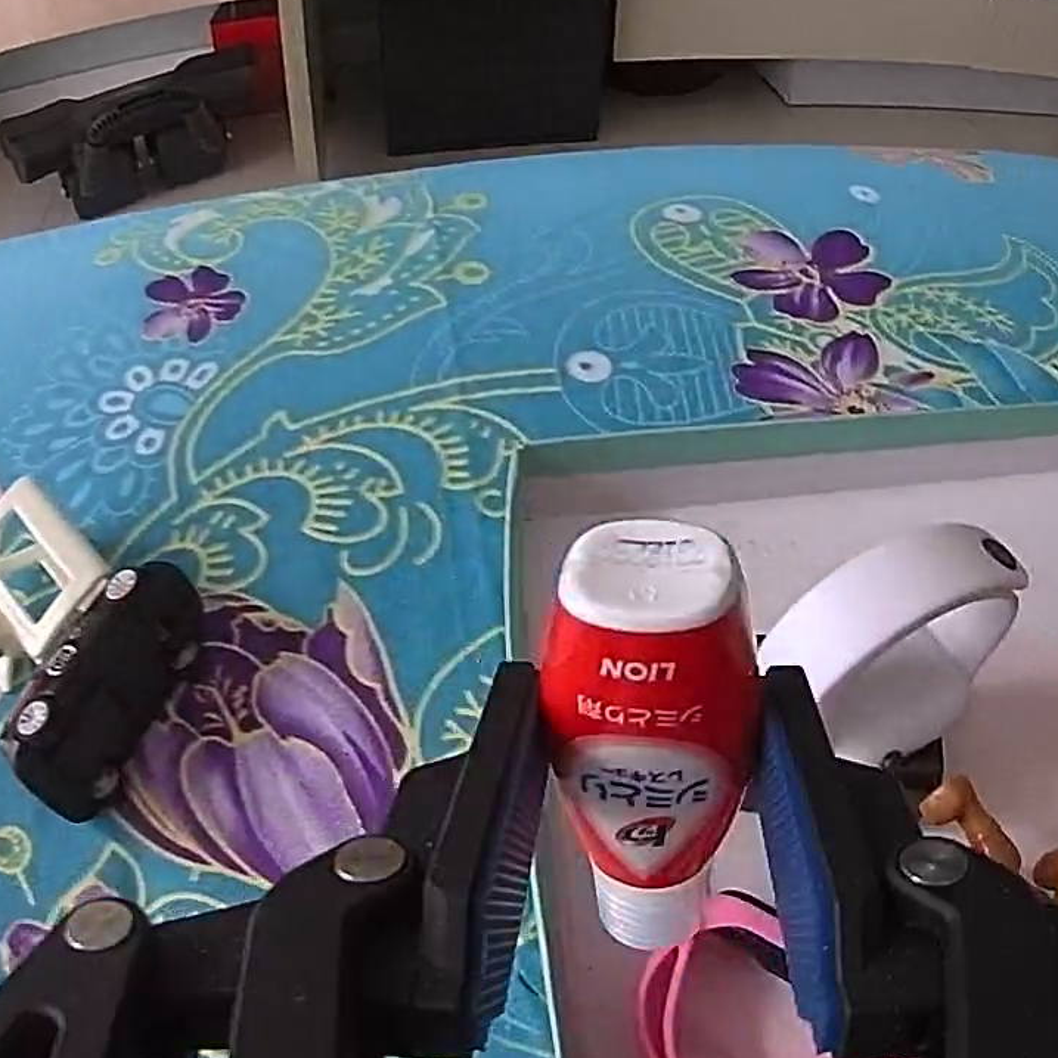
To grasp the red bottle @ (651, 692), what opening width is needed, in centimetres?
2.6
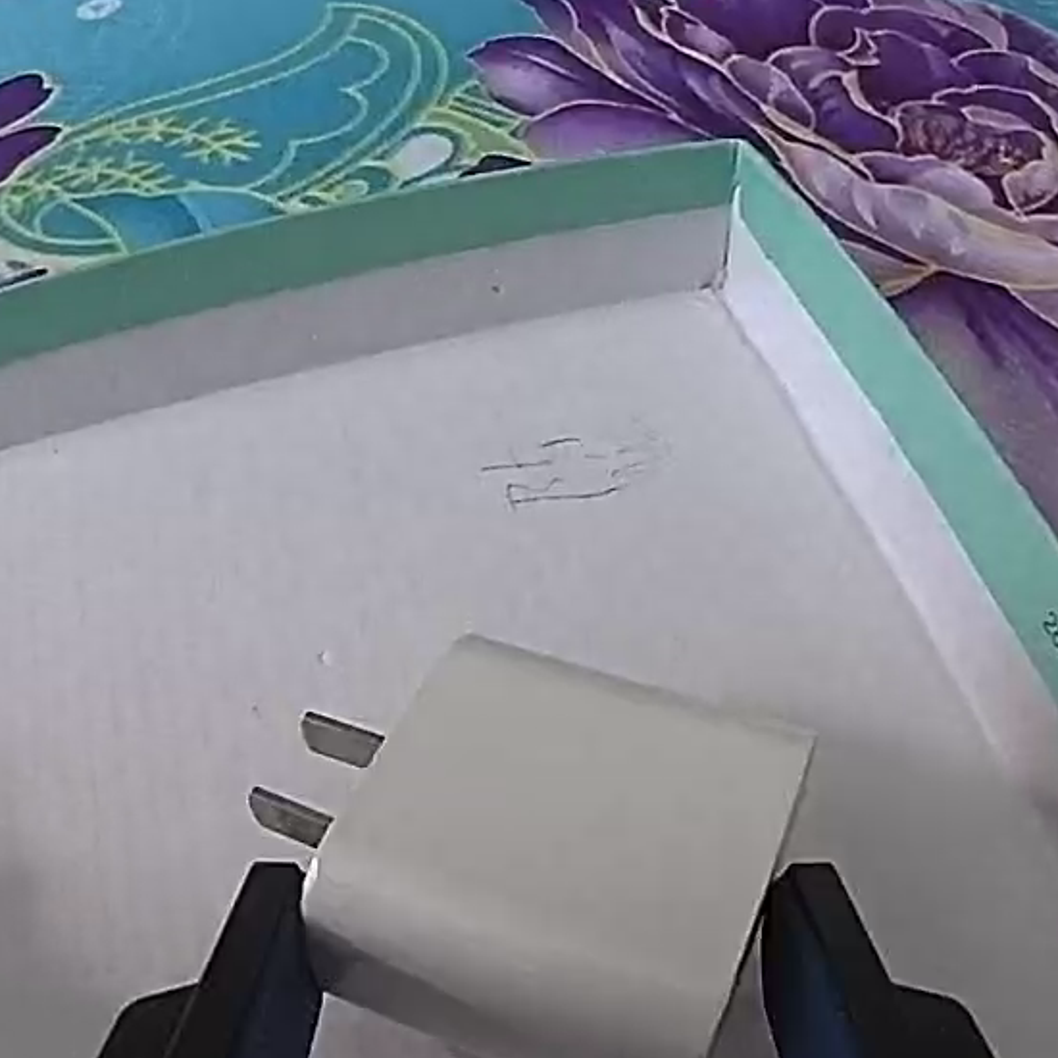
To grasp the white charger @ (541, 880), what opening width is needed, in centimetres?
4.2
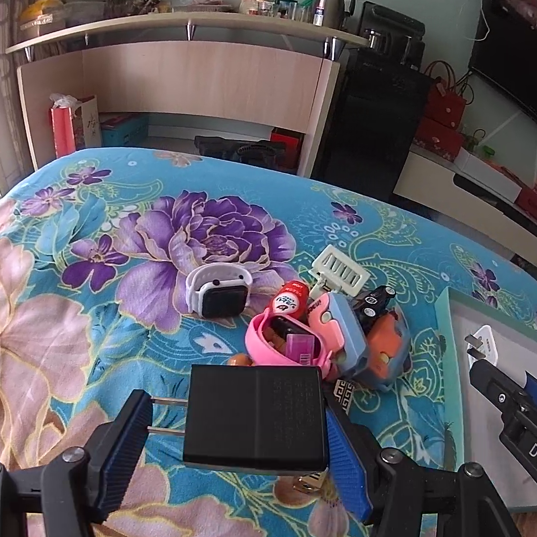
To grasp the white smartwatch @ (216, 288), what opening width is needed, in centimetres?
5.0
